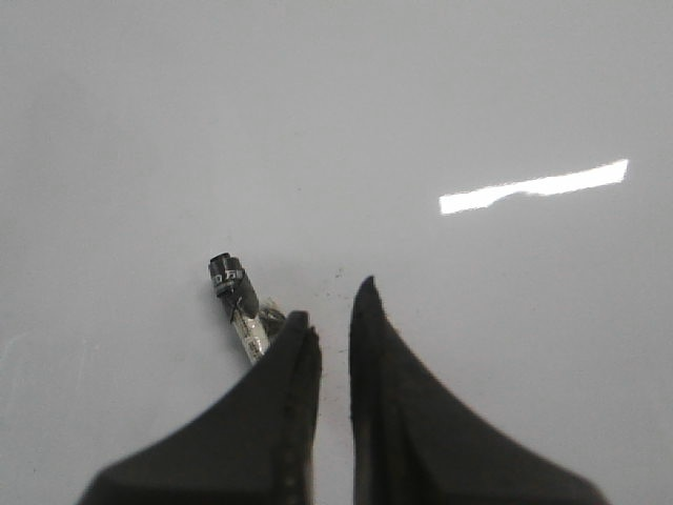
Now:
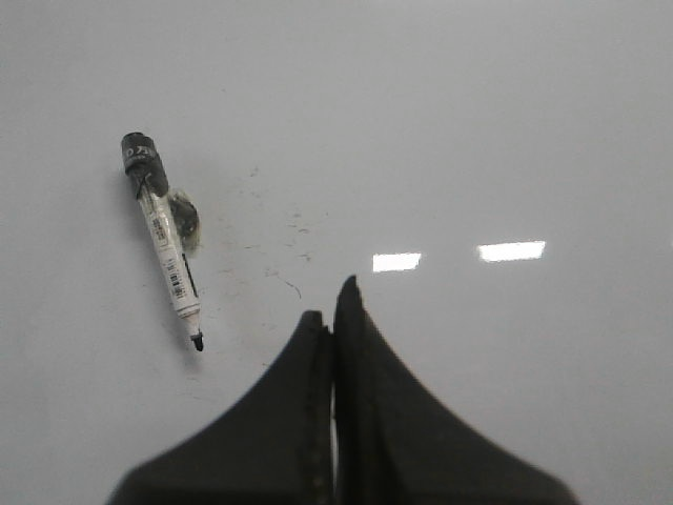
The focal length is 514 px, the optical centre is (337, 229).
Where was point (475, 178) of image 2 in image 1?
[577, 263]
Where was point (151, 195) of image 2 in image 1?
[244, 318]
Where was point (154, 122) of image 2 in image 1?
[235, 230]
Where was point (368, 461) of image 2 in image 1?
on the gripper
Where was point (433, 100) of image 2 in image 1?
[524, 179]
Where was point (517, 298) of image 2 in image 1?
[631, 390]
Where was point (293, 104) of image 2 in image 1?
[372, 198]
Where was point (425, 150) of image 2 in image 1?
[518, 236]
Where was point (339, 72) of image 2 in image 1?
[417, 158]
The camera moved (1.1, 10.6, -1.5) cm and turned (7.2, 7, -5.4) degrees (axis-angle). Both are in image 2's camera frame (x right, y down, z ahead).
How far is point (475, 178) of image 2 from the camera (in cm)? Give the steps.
Same point in image 1: (577, 263)
Lens distortion: small
Corrected for the turn = (577, 263) rotated by (-7.2, -7, 5.4) degrees = (501, 345)
Disparity in y = 345 − 178 = 167 px
Pixels from centre = 345 − 229 = 116 px
Depth = (focal length × move down − pixels from centre × move ahead) / disparity = (514 × 10.6 − 116 × (-1.5)) / 167 = (5448.4 − (-174)) / 167 = 5622.4 / 167 = 33.7 cm
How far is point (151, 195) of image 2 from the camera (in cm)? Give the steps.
Same point in image 1: (244, 318)
Lens distortion: small
Corrected for the turn = (244, 318) rotated by (-7.2, -7, 5.4) degrees = (162, 377)
Disparity in y = 377 − 195 = 182 px
Pixels from centre = 377 − 229 = 148 px
Depth = (focal length × move down − pixels from centre × move ahead) / disparity = (514 × 10.6 − 148 × (-1.5)) / 182 = (5448.4 − (-222)) / 182 = 5670.4 / 182 = 31.2 cm
